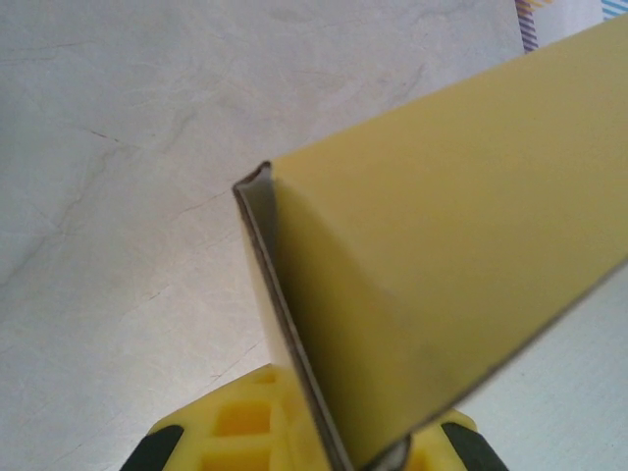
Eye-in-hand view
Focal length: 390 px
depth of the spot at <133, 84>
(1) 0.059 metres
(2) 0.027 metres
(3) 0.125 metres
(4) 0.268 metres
(4)
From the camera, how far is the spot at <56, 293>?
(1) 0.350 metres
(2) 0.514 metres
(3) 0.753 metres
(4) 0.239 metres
(4)
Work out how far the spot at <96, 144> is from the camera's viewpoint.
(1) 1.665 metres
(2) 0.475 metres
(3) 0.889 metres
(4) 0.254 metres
(4)
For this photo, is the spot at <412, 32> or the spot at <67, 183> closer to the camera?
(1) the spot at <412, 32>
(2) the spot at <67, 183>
(2)
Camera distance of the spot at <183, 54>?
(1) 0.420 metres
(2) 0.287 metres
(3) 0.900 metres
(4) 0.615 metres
(2)
